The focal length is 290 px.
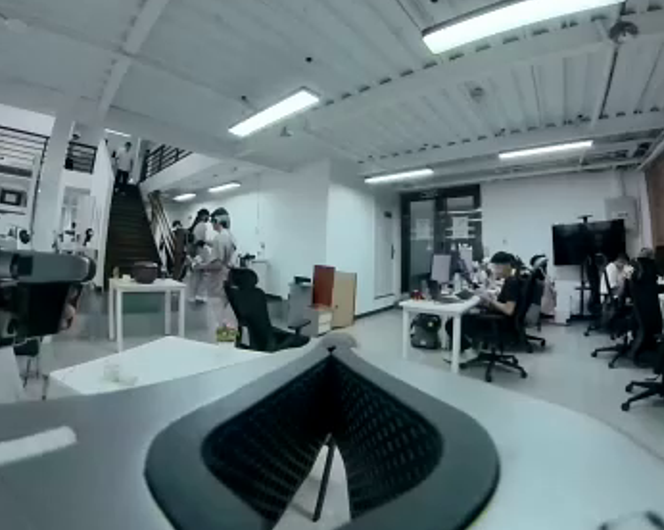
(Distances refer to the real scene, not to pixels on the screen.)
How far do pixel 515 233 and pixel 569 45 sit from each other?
3.705 meters

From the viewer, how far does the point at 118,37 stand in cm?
160.3

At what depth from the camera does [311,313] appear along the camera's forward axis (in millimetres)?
4289

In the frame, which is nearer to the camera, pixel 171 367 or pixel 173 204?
pixel 171 367

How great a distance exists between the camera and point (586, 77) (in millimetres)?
1887

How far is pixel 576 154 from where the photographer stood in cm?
342.6

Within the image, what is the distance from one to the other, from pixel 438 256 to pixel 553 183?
3.114m

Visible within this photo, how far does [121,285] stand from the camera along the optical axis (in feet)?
9.297

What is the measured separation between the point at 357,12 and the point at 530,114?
260.6cm

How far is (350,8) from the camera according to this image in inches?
59.28

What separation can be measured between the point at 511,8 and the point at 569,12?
0.347 metres

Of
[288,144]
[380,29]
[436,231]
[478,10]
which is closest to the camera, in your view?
[478,10]

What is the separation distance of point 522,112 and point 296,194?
3741 millimetres

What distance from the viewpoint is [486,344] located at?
3079 mm

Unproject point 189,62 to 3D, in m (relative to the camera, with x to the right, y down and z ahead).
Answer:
(-1.349, -1.806, 2.094)

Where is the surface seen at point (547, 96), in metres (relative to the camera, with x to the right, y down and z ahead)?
(2.388, -1.717, 2.366)

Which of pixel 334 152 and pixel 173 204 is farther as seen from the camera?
pixel 173 204

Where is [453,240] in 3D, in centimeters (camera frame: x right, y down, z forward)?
(226.8, -39.4, 517.0)

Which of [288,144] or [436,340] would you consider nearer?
[436,340]

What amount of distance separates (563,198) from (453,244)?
2.101m

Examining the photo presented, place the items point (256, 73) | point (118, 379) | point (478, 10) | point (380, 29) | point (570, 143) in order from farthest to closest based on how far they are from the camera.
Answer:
point (570, 143), point (256, 73), point (380, 29), point (478, 10), point (118, 379)

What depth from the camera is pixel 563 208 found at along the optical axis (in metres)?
4.080

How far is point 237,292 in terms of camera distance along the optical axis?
2.299 m
